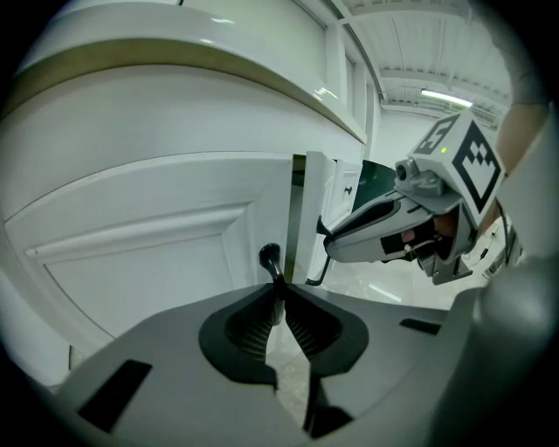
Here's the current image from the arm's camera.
The depth of point <387, 127> is 2.696 meters.
The depth of point <341, 257> is 0.122 meters.
The depth of point <289, 123> is 0.181 meters.
